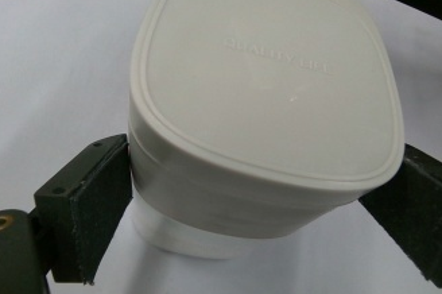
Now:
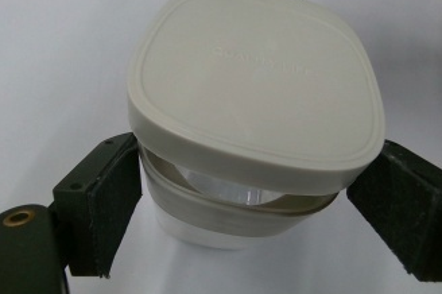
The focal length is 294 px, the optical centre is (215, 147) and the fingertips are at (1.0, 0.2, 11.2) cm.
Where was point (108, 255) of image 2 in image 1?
[93, 256]
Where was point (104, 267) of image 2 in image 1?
[87, 269]
